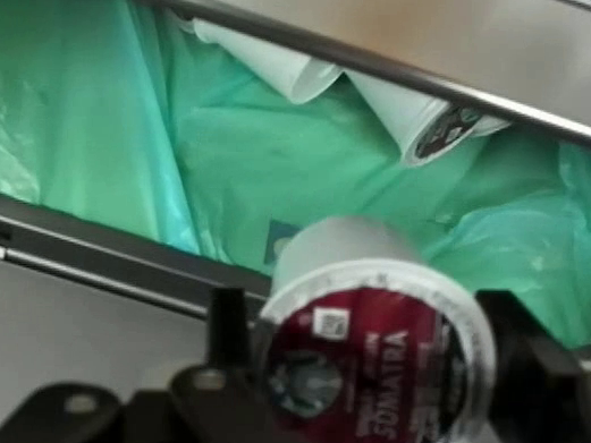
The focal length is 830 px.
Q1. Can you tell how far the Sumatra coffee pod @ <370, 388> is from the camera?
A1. approx. 15.9 centimeters

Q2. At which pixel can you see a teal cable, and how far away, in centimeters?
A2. teal cable not visible

